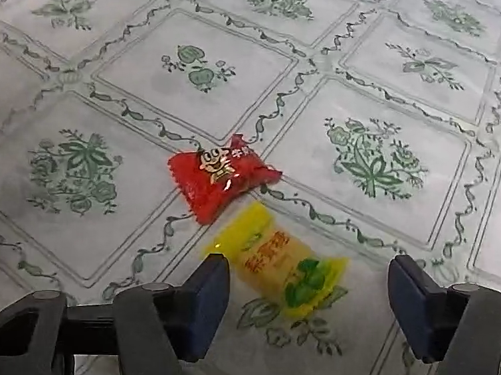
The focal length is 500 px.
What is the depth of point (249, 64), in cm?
26.4
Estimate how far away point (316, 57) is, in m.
0.278
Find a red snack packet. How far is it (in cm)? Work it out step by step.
Position in the image: (212, 177)
Edges: (183, 195), (251, 150)
Span in pixels = sqrt((251 - 183)^2 + (195 - 150)^2) = 82 px
Actual span: about 3.3 cm
Depth = focal length * actual span / span in pixels = 500 * 3.3 / 82 = 20.1 cm
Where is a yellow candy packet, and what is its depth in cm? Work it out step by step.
Position in the image: (271, 261)
Edges: (226, 226), (328, 294)
Span in pixels = sqrt((328 - 226)^2 + (294 - 226)^2) = 123 px
Actual span: about 4.6 cm
Depth = focal length * actual span / span in pixels = 500 * 4.6 / 123 = 18.7 cm
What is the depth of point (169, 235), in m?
0.184
